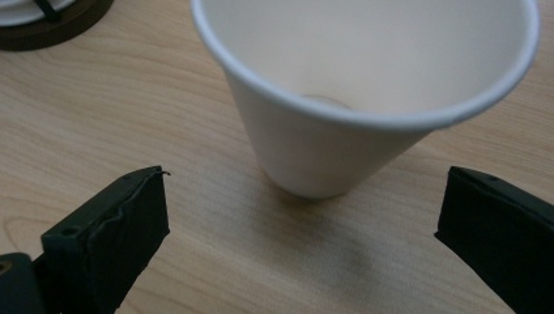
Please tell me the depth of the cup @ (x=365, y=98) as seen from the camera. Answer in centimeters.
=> I'd estimate 13.9 cm.
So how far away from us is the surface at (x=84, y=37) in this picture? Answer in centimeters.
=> About 19.3 cm.
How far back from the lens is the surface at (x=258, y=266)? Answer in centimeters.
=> The surface at (x=258, y=266) sits about 13.1 cm away.
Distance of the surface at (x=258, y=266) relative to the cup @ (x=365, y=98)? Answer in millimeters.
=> My estimate is 95 mm.
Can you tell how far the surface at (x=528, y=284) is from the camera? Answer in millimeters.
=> The camera is 62 mm from the surface at (x=528, y=284).
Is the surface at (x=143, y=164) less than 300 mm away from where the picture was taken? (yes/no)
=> yes
